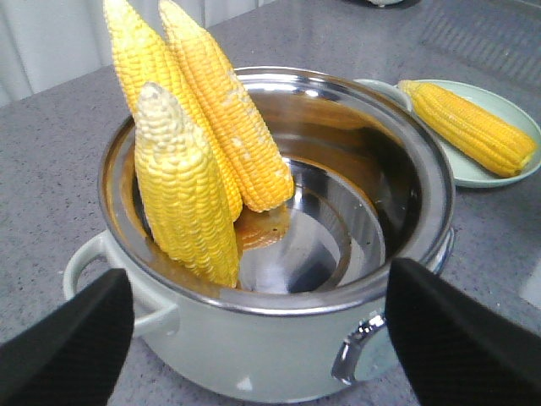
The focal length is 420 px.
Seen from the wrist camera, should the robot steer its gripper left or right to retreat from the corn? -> Left
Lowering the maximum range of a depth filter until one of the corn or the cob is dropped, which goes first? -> The corn
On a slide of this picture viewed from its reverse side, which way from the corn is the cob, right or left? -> Right
